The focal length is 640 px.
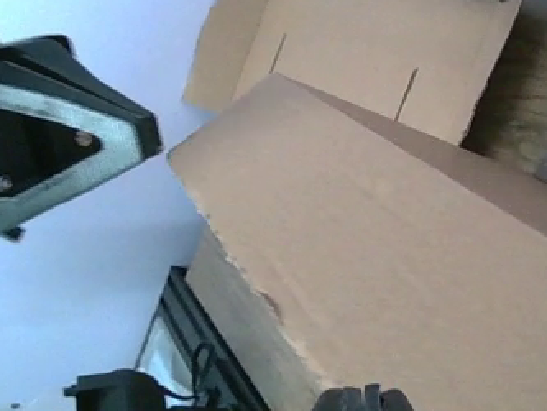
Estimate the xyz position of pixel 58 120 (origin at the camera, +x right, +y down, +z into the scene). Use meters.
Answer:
(-0.077, -0.031, 0.241)

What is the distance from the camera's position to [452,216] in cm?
17.6

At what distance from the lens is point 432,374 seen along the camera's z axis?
0.461 ft

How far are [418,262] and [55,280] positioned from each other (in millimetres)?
714

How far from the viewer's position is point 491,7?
0.43m

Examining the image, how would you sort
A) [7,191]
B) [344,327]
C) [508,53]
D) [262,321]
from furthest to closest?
[262,321]
[508,53]
[7,191]
[344,327]

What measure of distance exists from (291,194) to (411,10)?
345mm

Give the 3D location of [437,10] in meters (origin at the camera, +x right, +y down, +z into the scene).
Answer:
(0.127, -0.151, 0.481)

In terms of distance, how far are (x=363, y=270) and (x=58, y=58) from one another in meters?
0.16

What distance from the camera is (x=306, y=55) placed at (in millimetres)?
654

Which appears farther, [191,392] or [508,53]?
[191,392]

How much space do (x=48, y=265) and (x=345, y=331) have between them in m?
0.70

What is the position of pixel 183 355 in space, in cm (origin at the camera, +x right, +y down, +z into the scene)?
(-10.1, 17.2, 75.5)

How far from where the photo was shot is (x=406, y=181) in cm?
19.6

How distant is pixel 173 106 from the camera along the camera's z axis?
797 mm

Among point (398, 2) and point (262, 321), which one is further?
point (262, 321)

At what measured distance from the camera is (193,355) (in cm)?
71.8

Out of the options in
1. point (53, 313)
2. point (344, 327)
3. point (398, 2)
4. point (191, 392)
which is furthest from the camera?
point (53, 313)

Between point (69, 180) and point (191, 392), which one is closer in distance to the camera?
point (69, 180)

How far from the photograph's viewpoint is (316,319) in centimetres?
17.2

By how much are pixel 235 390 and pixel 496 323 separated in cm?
50.0

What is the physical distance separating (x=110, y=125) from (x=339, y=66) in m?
0.39

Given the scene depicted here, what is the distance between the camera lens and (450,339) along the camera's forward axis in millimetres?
145
